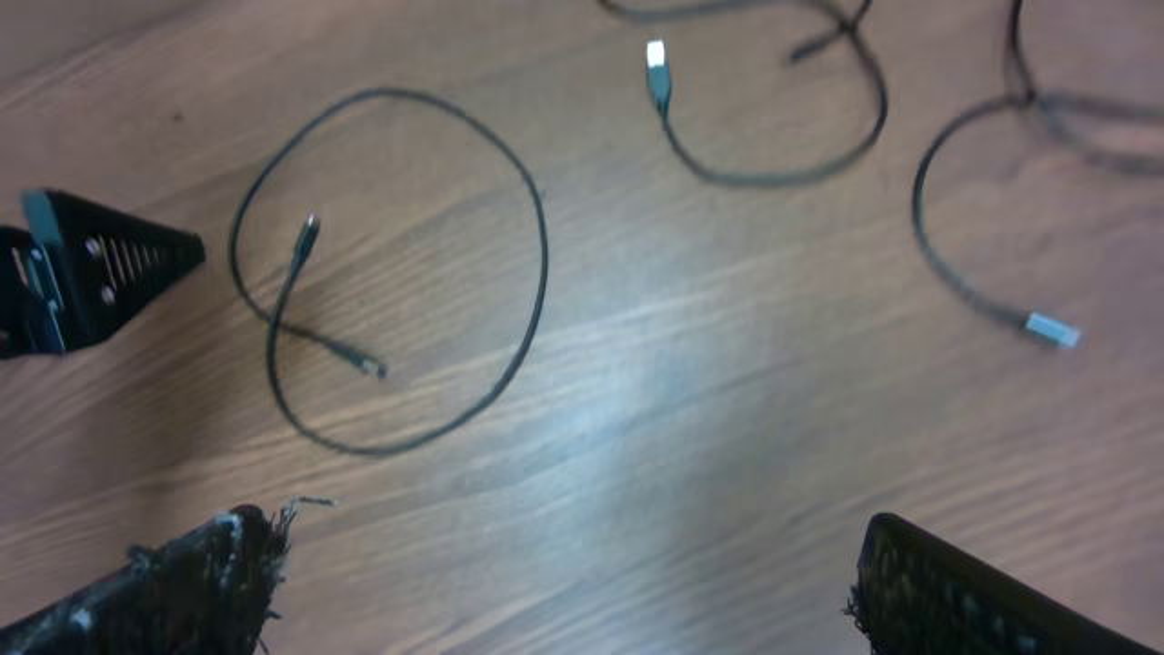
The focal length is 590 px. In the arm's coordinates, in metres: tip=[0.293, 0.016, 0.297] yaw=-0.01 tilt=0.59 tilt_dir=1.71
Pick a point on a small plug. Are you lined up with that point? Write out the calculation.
Small plug: at (1048, 328)
Going straight down, the gripper lands at: (623, 449)
Gap right in the picture ≈ 0.271 m
Gap up in the picture ≈ 0.078 m
Picture right, in the arm's axes = (cos(yaw), sin(yaw)) = (cos(-0.01), sin(-0.01)) = (1.000, -0.010)
Picture up, in the arm's axes = (-sin(yaw), cos(yaw)) = (0.010, 1.000)
Move = gap right × picture right + gap up × picture up = 0.271 × (1.000, -0.010) + 0.078 × (0.010, 1.000) = (0.272, 0.075) m
New position = tip + move = (0.293, 0.016) + (0.272, 0.075) = (0.565, 0.091) m
Distance to move = √(0.272² + 0.075²) = 0.282 m
Lined up (within 0.02 m)? 0.282 ≥ 0.02, so no
